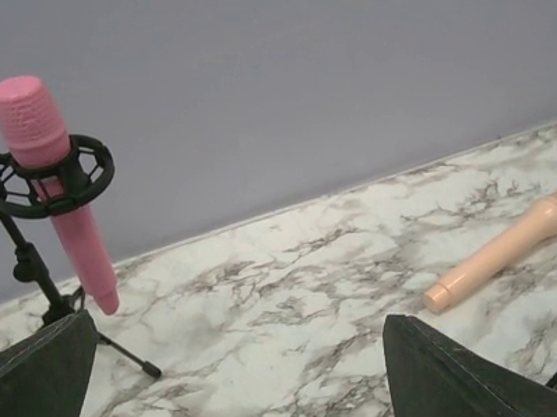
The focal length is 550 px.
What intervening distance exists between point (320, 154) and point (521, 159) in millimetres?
297

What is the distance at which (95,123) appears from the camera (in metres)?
0.609

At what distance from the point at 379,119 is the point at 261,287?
278 millimetres

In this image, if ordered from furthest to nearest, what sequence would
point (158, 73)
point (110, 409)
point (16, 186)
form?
point (158, 73)
point (110, 409)
point (16, 186)

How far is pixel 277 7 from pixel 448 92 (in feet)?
0.937

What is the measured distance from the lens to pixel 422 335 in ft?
0.402

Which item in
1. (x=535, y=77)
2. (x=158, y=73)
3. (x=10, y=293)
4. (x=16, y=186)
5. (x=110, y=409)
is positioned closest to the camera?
(x=16, y=186)

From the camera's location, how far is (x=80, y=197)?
0.409 meters

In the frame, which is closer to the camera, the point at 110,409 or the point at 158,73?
the point at 110,409

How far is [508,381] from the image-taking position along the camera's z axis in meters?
0.094

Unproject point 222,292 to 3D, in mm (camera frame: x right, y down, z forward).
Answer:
(-68, 103, 661)

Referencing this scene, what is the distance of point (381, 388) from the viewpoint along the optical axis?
540 millimetres

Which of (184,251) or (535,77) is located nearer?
(184,251)

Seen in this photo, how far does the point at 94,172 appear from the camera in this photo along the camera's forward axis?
48.7 centimetres

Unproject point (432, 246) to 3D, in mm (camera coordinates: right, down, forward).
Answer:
(191, 48, 683)

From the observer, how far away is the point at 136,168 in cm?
65.8

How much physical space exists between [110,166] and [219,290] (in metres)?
0.278

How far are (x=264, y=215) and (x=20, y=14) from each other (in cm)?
37.9

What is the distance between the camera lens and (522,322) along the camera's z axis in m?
0.583

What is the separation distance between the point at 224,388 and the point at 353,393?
0.442 ft

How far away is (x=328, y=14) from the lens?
0.634 metres

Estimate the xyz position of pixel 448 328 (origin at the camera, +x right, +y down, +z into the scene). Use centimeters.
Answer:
(18.5, 13.1, 58.8)

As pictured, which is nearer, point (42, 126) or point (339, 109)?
point (42, 126)
